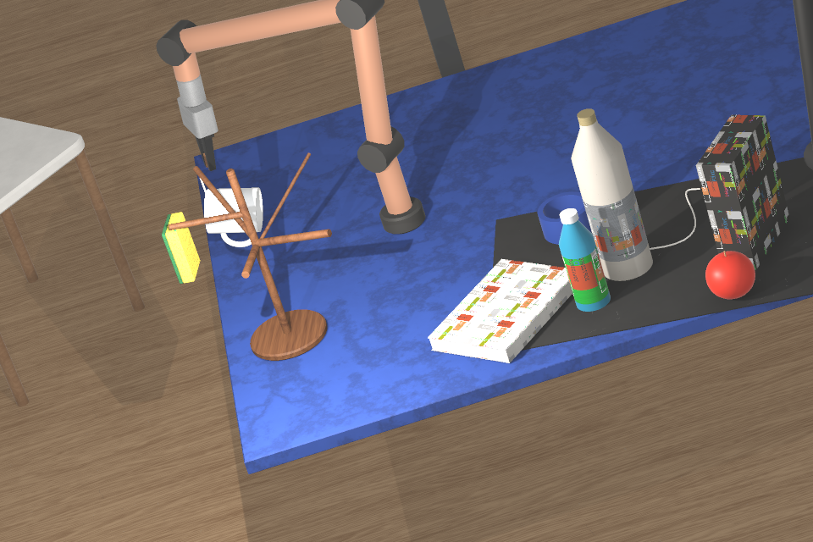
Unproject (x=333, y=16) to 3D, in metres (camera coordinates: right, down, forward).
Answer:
(-0.129, -0.447, 4.864)

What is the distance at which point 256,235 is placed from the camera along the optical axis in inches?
187.91

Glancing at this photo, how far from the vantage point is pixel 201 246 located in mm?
6548

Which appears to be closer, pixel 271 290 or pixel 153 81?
pixel 271 290

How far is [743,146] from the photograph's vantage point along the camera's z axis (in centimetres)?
459.5

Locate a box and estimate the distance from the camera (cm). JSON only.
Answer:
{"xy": [743, 188], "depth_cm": 460.2}

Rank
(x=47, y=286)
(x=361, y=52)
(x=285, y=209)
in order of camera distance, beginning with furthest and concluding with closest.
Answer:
(x=47, y=286) > (x=285, y=209) > (x=361, y=52)

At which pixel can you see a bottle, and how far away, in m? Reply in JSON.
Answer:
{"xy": [583, 263], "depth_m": 4.643}

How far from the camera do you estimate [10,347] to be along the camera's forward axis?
6394mm

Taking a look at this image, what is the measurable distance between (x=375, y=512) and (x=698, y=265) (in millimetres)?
1049

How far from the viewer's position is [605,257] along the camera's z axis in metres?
4.732

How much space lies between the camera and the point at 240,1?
7.631 metres

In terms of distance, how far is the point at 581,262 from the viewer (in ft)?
15.228

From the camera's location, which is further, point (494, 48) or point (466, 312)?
point (494, 48)

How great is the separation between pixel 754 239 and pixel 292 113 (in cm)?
251.9

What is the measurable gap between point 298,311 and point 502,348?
1.545 feet

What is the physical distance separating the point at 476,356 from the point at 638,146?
2.159 ft

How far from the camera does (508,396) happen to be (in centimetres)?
567.6

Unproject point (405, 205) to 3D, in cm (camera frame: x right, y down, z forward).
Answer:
(-0.2, -12.0, 507.2)
